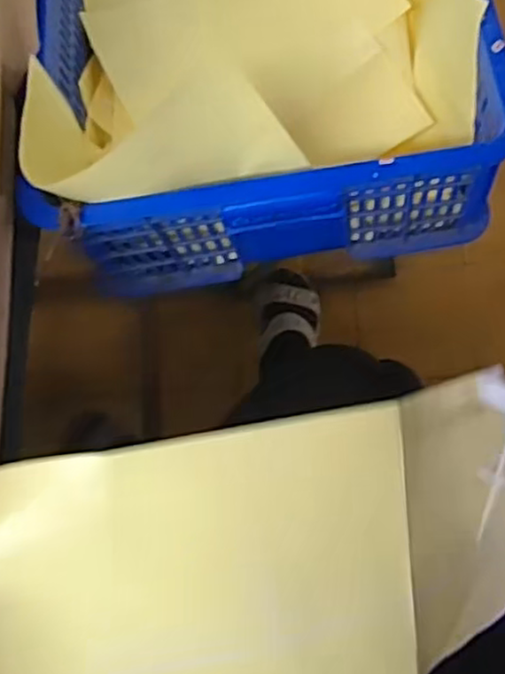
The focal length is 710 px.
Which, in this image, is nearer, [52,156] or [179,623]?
[179,623]

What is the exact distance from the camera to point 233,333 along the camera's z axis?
3.791ft

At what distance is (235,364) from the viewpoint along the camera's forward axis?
3.749 ft

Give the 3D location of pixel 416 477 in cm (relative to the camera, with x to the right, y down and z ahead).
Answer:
(9.9, 8.1, 42.8)

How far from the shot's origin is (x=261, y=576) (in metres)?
0.39

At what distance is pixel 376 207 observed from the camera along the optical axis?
639mm

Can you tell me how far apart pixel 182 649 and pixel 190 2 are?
65.2 cm

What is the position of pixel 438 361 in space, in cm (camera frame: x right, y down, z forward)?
(32.6, 3.8, 122.5)

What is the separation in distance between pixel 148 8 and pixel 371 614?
0.65 meters

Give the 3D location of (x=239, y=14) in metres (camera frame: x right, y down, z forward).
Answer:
(-0.014, -0.359, 0.754)

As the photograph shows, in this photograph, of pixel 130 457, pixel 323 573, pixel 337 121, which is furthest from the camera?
pixel 337 121

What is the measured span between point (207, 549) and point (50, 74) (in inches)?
17.44

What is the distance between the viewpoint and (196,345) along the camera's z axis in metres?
1.15

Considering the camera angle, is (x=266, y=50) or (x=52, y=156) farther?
(x=266, y=50)

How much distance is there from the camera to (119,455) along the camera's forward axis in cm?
35.8

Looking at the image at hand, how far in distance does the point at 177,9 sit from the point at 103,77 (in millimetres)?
119

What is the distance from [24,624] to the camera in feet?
1.20

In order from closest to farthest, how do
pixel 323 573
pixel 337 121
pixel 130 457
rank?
pixel 130 457 < pixel 323 573 < pixel 337 121

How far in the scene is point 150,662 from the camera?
38.3 centimetres

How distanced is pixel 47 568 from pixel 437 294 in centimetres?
95.2

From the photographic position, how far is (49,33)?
63.2cm

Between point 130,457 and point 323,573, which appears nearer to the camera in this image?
point 130,457

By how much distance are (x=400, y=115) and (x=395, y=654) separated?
491 millimetres
